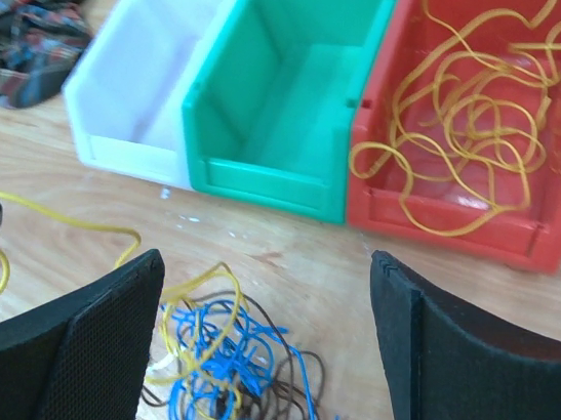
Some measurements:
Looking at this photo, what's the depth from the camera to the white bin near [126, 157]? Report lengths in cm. The camera is 35.6 cm from the white bin near [126, 157].
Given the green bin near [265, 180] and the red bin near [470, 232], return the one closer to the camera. The red bin is closer to the camera.
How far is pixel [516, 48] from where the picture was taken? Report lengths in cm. I'd say 30.5 cm.
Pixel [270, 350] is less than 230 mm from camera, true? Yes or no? No.
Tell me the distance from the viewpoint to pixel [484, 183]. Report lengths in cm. Estimated at 28.7 cm.
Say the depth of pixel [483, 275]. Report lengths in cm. Maybe 27.0 cm.
